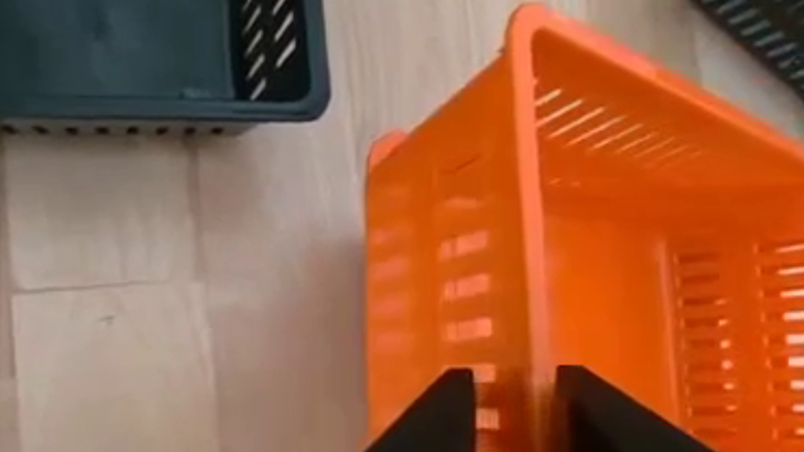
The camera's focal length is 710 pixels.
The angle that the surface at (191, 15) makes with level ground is 1°.
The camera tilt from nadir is 22°.
